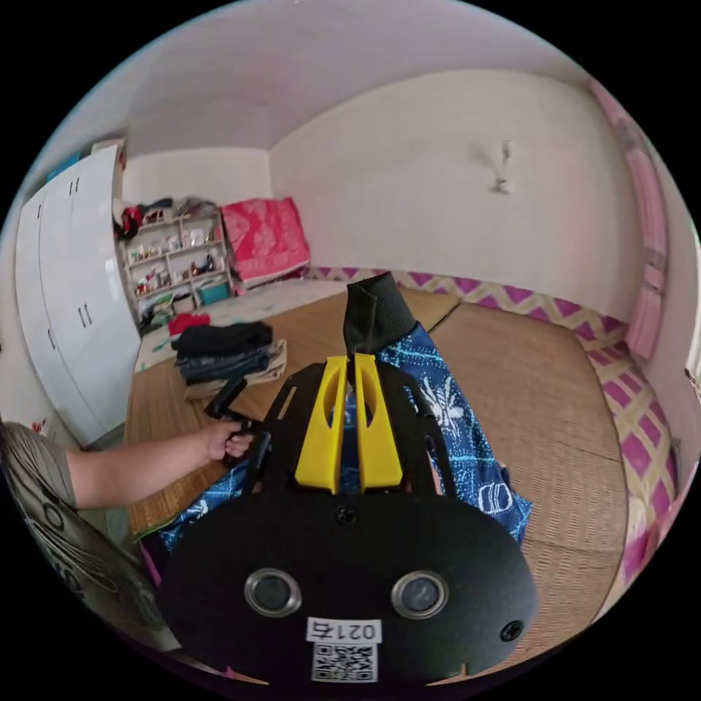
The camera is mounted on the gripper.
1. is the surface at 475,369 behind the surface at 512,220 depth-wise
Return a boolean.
False
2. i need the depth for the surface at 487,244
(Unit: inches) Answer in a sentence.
The depth of the surface at 487,244 is 48.5 inches.
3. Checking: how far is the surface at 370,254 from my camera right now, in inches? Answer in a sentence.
Looking through the camera, the surface at 370,254 is about 76.9 inches away.
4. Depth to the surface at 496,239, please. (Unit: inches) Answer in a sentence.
From where the picture was taken, the surface at 496,239 is about 46.0 inches away.
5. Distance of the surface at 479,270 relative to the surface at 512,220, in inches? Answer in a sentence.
The straight-line distance between the surface at 512,220 and the surface at 479,270 is 18.8 inches.
